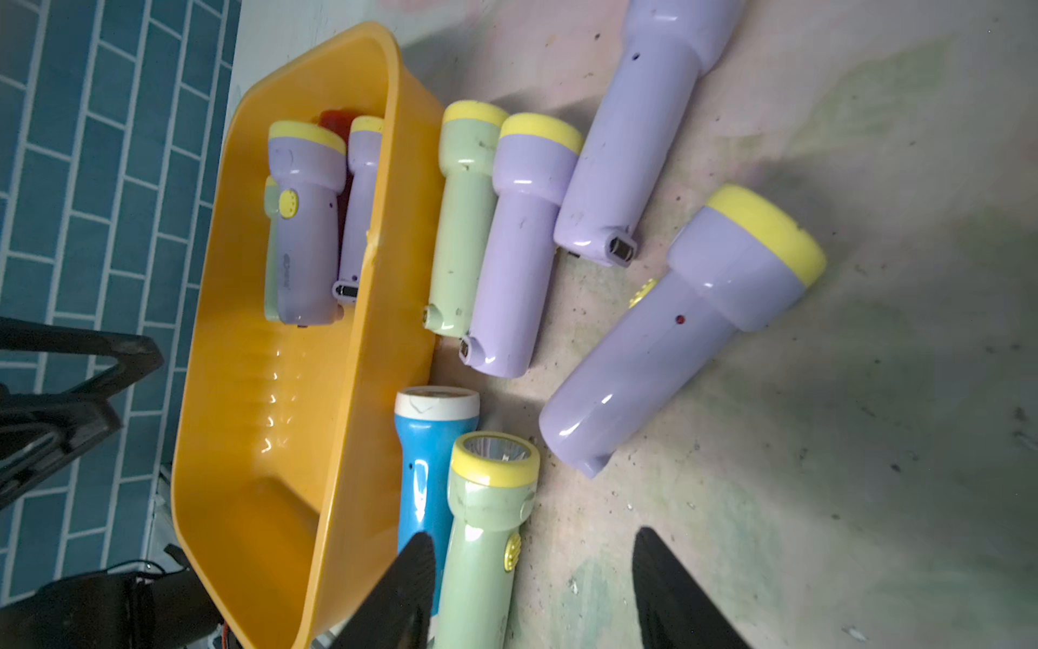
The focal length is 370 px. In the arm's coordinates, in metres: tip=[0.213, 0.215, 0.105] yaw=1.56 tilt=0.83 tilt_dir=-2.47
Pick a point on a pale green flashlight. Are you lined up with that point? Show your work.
Pale green flashlight: pixel (483, 534)
Going straight down, the gripper lands at: (640, 478)
Offset right in the image ≈ -0.065 m
Offset up in the image ≈ -0.026 m
Image right, in the arm's axes = (cos(yaw), sin(yaw)) = (cos(1.56), sin(1.56)) = (0.011, 1.000)
Image up, in the arm's axes = (-sin(yaw), cos(yaw)) = (-1.000, 0.011)
Move = offset right × image right + offset up × image up = -0.065 × (0.011, 1.000) + (-0.026) × (-1.000, 0.011) = (0.025, -0.065) m
Goal = tip + move = (0.213, 0.215) + (0.025, -0.065) = (0.238, 0.150) m
Length of the move = √(0.025² + (-0.065)²) = 0.070 m
Lined up (within 0.02 m)? 0.070 ≥ 0.02, so no
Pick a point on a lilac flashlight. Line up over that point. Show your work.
Lilac flashlight: pixel (673, 337)
Going straight down, the gripper lands at: (640, 478)
Offset right in the image ≈ 0.026 m
Offset up in the image ≈ 0.057 m
Image right, in the arm's axes = (cos(yaw), sin(yaw)) = (cos(1.56), sin(1.56)) = (0.011, 1.000)
Image up, in the arm's axes = (-sin(yaw), cos(yaw)) = (-1.000, 0.011)
Move = offset right × image right + offset up × image up = 0.026 × (0.011, 1.000) + 0.057 × (-1.000, 0.011) = (-0.057, 0.027) m
Goal = tip + move = (0.213, 0.215) + (-0.057, 0.027) = (0.156, 0.242) m
Length of the move = √((-0.057)² + 0.027²) = 0.063 m
Lined up already (within 0.02 m)? 0.063 ≥ 0.02, so no
